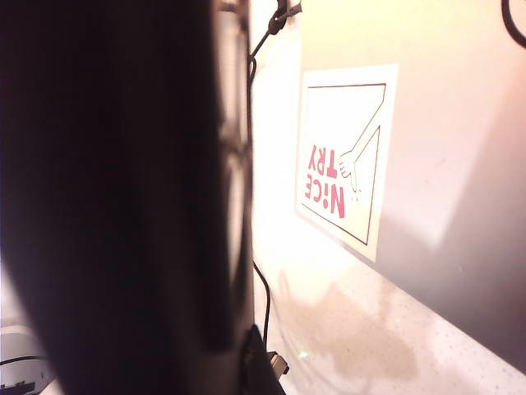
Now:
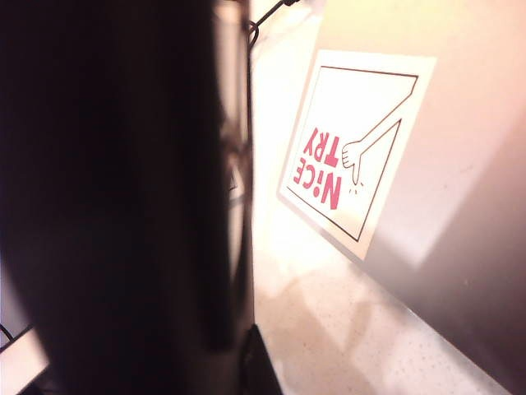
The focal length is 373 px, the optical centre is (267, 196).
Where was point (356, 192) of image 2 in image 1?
[357, 198]
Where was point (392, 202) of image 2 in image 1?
[387, 204]
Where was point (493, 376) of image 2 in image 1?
[500, 355]
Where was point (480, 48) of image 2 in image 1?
[430, 49]
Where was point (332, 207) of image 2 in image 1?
[341, 216]
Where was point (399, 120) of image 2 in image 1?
[378, 127]
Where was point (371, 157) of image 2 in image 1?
[363, 164]
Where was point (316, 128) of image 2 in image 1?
[314, 145]
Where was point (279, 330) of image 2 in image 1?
[325, 339]
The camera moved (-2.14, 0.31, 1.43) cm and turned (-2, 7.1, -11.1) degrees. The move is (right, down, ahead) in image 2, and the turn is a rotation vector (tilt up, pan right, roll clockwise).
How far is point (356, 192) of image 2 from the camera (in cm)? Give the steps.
Same point in image 1: (357, 198)
Lens distortion: small
Corrected for the turn = (357, 198) rotated by (2, -7.1, 11.1) degrees = (309, 198)
Shift in x = 309 − 356 = -47 px
Pixels from centre = 309 − 267 = 42 px
Depth = (focal length × move right − pixels from centre × move ahead) ÷ shift = (373 × (-2.14) − 42 × 1.43) ÷ (-47) = (-798.22 − 60.06) ÷ (-47) = -858.28 ÷ (-47) = 18.3 cm
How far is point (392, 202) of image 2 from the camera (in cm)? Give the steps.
Same point in image 1: (387, 204)
Lens distortion: small
Corrected for the turn = (387, 204) rotated by (2, -7.1, 11.1) degrees = (335, 209)
Shift in x = 335 − 392 = -57 px
Pixels from centre = 335 − 267 = 68 px
Depth = (focal length × move right − pixels from centre × move ahead) ÷ shift = (373 × (-2.14) − 68 × 1.43) ÷ (-57) = (-798.22 − 97.24) ÷ (-57) = -895.46 ÷ (-57) = 15.7 cm
